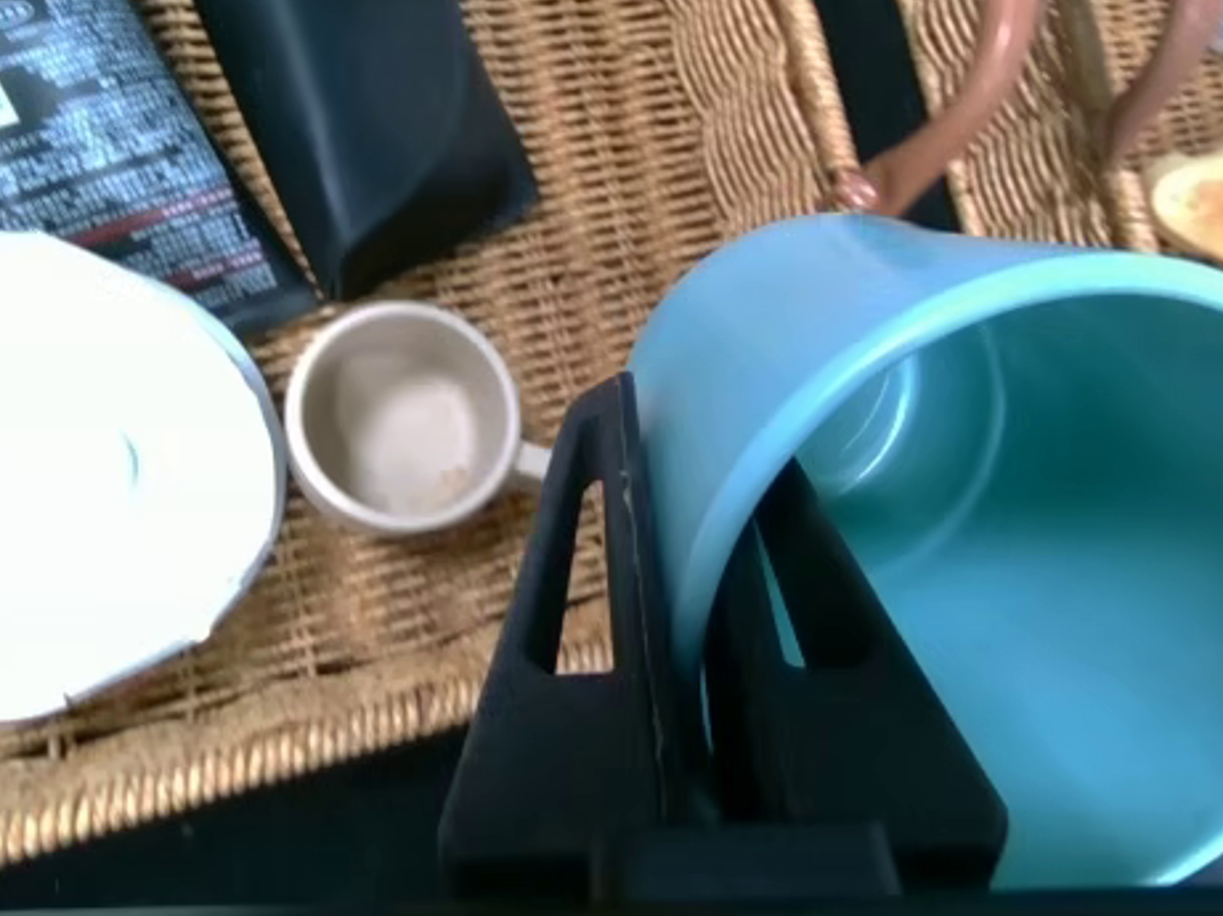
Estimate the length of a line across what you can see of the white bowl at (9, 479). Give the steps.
True span ≈ 10.1 cm
Edges: (21, 232), (21, 720)
Span in the image = 720 - 232 = 488 px
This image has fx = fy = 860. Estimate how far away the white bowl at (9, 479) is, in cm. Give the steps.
Depth = focal length * true span / span in the image = 860 * 10.1 / 488 = 17.8 cm
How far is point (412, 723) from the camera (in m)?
0.177
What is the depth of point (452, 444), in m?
0.236
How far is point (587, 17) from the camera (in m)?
0.281
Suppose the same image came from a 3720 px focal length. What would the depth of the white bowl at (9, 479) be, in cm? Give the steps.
Depth = focal length * true span / span in the image = 3720 * 10.1 / 488 = 77.0 cm
